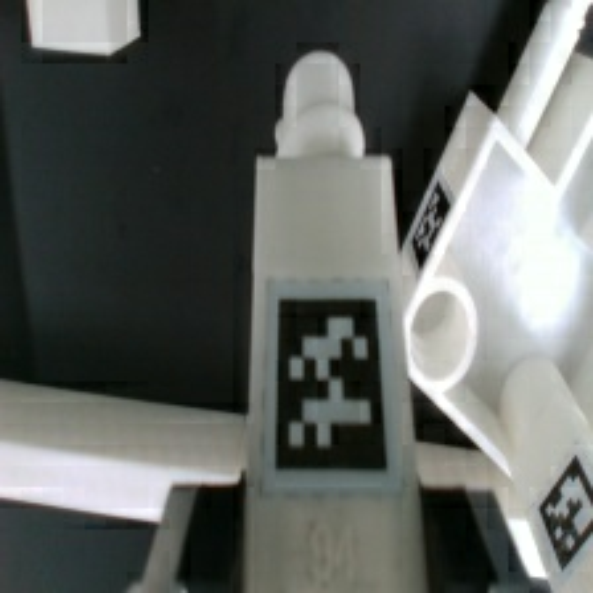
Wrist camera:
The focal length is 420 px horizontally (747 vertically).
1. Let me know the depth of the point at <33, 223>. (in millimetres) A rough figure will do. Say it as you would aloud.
two hundred thirteen millimetres
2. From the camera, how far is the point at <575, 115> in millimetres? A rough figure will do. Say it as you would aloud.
one hundred seventy-two millimetres
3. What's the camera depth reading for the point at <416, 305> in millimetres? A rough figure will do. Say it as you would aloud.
one hundred eighty-one millimetres
